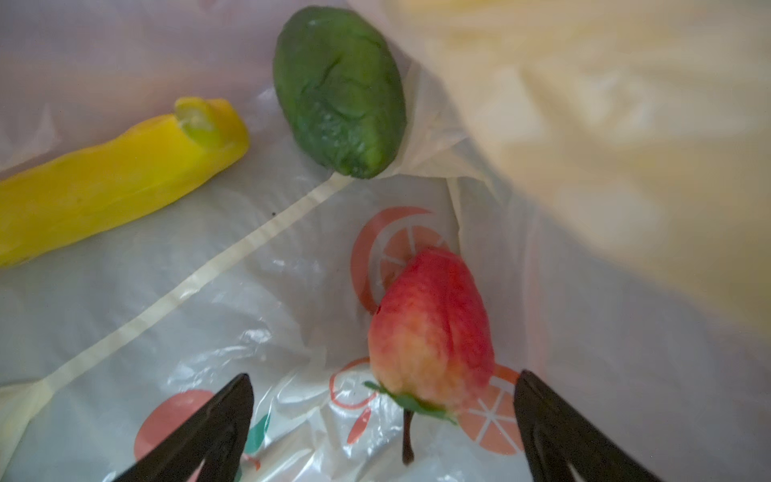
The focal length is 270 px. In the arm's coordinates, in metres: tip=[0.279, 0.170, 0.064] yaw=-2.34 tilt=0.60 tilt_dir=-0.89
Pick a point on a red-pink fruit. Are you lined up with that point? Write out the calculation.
Red-pink fruit: at (432, 329)
Going straight down, the gripper lands at: (373, 365)
Error right in the picture ≈ 0.024 m
Error up in the picture ≈ 0.015 m
Picture right, in the arm's axes = (cos(yaw), sin(yaw)) = (cos(-2.34), sin(-2.34)) = (-0.696, -0.718)
Picture up, in the arm's axes = (-sin(yaw), cos(yaw)) = (0.718, -0.696)
Move = error right · picture right + error up · picture up = 0.024 · (-0.696, -0.718) + 0.015 · (0.718, -0.696) = (-0.006, -0.028) m
Target = tip + move = (0.279, 0.170) + (-0.006, -0.028) = (0.273, 0.142) m
Distance to move = √((-0.006)² + (-0.028)²) = 0.029 m
Lined up (within 0.02 m)? 0.029 ≥ 0.02, so no
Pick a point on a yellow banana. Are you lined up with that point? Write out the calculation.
Yellow banana: at (105, 188)
Going straight down, the gripper lands at: (373, 365)
Error right in the picture ≈ -0.120 m
Error up in the picture ≈ 0.074 m
Picture right, in the arm's axes = (cos(yaw), sin(yaw)) = (cos(-2.34), sin(-2.34)) = (-0.696, -0.718)
Picture up, in the arm's axes = (-sin(yaw), cos(yaw)) = (0.718, -0.696)
Move = error right · picture right + error up · picture up = -0.120 · (-0.696, -0.718) + 0.074 · (0.718, -0.696) = (0.137, 0.035) m
Target = tip + move = (0.279, 0.170) + (0.137, 0.035) = (0.416, 0.205) m
Distance to move = √(0.137² + 0.035²) = 0.141 m
Lined up (within 0.02 m)? 0.141 ≥ 0.02, so no
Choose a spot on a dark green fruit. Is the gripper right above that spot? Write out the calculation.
Dark green fruit: at (339, 91)
Going straight down, the gripper lands at: (373, 365)
Error right in the picture ≈ -0.015 m
Error up in the picture ≈ 0.107 m
Picture right, in the arm's axes = (cos(yaw), sin(yaw)) = (cos(-2.34), sin(-2.34)) = (-0.696, -0.718)
Picture up, in the arm's axes = (-sin(yaw), cos(yaw)) = (0.718, -0.696)
Move = error right · picture right + error up · picture up = -0.015 · (-0.696, -0.718) + 0.107 · (0.718, -0.696) = (0.087, -0.064) m
Target = tip + move = (0.279, 0.170) + (0.087, -0.064) = (0.366, 0.106) m
Distance to move = √(0.087² + (-0.064)²) = 0.108 m
Lined up (within 0.02 m)? 0.108 ≥ 0.02, so no
